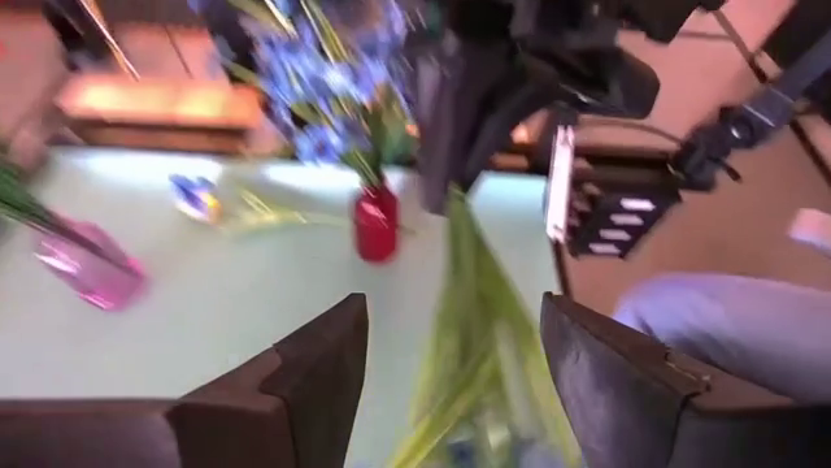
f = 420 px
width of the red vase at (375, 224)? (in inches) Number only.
2.0
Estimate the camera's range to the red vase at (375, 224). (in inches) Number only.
18.9
